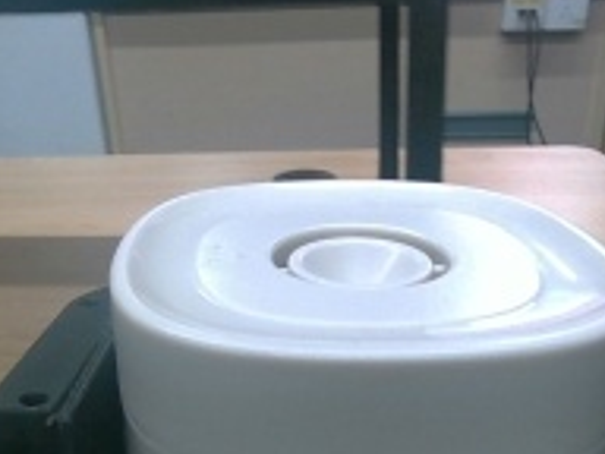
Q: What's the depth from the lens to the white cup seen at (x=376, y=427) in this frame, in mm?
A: Roughly 59 millimetres.
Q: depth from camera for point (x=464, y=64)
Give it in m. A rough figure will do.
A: Roughly 1.60 metres.
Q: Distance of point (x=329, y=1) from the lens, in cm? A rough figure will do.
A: Roughly 22 centimetres.
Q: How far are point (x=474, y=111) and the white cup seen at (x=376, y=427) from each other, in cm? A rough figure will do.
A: Roughly 165 centimetres.
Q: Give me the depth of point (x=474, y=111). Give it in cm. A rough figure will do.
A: Roughly 164 centimetres.
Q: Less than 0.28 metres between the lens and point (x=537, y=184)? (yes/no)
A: No.
